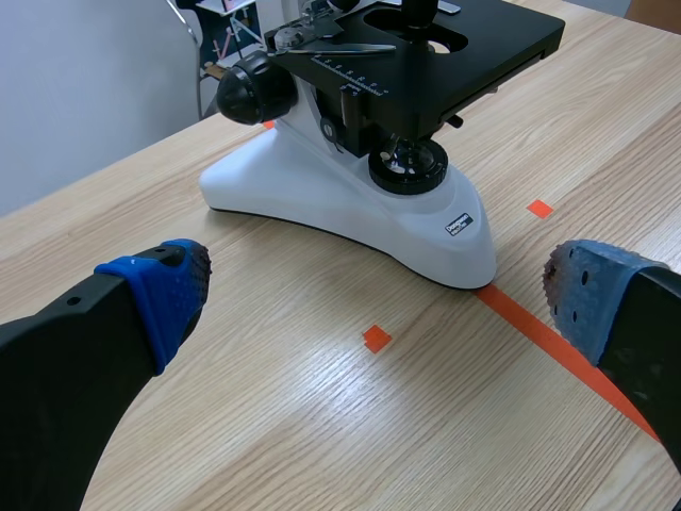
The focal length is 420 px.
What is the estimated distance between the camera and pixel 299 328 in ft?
1.15

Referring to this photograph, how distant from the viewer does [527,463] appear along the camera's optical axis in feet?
0.90

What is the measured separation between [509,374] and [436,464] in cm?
8.7

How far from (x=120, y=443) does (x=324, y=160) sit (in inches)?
10.86

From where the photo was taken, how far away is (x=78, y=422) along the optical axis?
0.07 m

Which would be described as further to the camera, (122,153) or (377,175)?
(122,153)

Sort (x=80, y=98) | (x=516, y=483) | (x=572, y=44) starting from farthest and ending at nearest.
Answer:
(x=80, y=98)
(x=572, y=44)
(x=516, y=483)

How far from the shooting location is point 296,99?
0.35 m

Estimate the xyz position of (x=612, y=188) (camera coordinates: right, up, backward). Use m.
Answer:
(0.269, 0.074, -0.416)

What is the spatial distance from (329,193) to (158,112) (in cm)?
123.4

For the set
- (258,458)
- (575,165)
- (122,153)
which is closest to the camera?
(258,458)

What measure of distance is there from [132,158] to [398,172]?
1.185 feet

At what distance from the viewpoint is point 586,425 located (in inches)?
11.20

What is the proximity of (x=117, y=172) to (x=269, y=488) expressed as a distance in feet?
1.33

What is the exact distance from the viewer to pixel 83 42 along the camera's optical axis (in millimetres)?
1102

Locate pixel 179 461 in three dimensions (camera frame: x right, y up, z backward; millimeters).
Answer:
(-116, -140, -292)

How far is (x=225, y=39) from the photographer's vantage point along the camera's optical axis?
46.78 inches

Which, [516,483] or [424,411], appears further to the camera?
[424,411]

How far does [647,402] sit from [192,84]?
61.96 inches

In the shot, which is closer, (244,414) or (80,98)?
(244,414)

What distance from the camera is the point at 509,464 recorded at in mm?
274

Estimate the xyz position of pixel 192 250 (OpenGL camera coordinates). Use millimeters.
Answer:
(-38, 3, -104)

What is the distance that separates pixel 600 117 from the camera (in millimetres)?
485
